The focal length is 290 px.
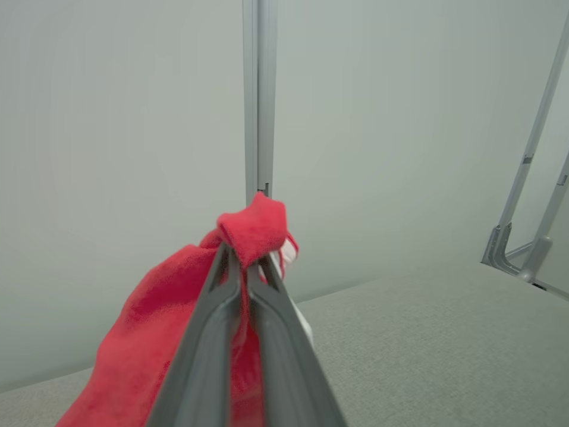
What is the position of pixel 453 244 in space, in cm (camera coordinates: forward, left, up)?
(110.2, -58.6, -10.8)

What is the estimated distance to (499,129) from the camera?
94.3 cm

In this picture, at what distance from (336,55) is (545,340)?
58.0cm

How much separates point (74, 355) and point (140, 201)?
0.367 metres

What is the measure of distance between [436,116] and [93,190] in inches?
31.90

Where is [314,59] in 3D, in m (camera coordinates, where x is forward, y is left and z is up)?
(0.574, -0.058, 0.298)

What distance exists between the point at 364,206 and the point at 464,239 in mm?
533

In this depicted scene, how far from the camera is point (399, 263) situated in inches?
39.36

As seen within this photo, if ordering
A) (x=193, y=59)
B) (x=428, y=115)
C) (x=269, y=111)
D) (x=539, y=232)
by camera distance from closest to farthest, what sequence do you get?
(x=193, y=59)
(x=269, y=111)
(x=428, y=115)
(x=539, y=232)

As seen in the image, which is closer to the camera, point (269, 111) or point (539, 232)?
point (269, 111)

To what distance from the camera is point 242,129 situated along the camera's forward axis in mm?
559

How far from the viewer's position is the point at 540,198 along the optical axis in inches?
44.73

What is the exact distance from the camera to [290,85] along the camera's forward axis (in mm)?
574

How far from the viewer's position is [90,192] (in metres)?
0.468

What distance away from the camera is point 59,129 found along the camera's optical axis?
40.5 centimetres

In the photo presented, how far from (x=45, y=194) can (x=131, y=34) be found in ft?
0.940

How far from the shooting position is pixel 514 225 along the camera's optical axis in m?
1.235

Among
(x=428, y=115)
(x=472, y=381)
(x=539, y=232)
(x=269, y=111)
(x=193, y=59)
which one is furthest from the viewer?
(x=539, y=232)

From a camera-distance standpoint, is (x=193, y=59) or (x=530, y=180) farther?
(x=530, y=180)

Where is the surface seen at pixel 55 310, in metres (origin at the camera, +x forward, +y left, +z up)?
(0.513, 0.436, -0.187)

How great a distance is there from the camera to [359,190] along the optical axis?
2.572ft

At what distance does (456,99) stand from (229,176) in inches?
24.97

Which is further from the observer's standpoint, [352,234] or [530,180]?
[530,180]
